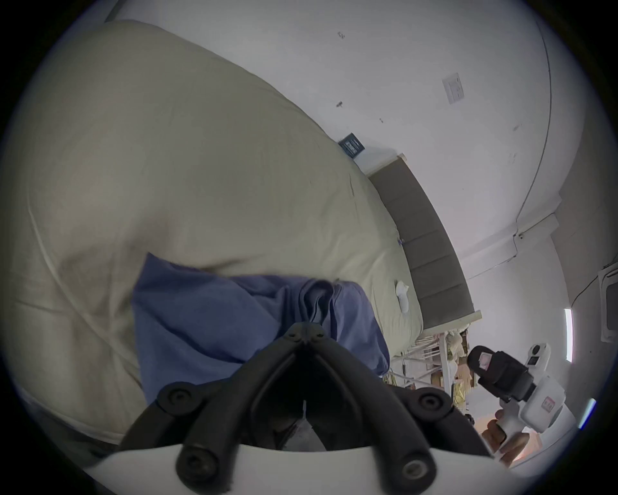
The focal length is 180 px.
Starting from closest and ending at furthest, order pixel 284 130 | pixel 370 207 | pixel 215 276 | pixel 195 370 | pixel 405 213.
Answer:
1. pixel 195 370
2. pixel 215 276
3. pixel 284 130
4. pixel 370 207
5. pixel 405 213

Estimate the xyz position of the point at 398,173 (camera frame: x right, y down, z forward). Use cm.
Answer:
(61.9, -51.6, 110.7)

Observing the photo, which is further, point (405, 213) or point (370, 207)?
point (405, 213)

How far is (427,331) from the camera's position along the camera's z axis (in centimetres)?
74.2

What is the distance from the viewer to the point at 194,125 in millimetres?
225

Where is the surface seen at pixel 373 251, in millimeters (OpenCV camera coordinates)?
(222, 11, 613)

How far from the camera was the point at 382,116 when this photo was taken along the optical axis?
3.033 ft

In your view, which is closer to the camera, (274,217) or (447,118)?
(274,217)

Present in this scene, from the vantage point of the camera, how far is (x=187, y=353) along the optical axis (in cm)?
11.4

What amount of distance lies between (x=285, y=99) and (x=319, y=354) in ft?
3.231

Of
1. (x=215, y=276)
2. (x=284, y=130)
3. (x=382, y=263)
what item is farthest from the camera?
(x=382, y=263)

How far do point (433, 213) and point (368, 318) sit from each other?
890 millimetres

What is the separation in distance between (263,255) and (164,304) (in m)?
0.148

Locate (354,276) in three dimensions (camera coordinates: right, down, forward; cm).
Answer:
(11.2, 7.1, 43.8)

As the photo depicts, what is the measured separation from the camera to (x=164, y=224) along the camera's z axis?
0.503ft

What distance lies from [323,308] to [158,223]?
23.6 centimetres

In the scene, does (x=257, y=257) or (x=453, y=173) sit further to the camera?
(x=453, y=173)

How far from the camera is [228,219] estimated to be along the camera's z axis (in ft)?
0.732

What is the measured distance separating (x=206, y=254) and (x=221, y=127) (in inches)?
10.28

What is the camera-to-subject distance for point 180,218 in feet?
0.560

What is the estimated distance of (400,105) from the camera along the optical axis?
0.843 meters

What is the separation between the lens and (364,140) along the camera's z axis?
3.586 feet

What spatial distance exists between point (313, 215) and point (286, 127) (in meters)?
0.353
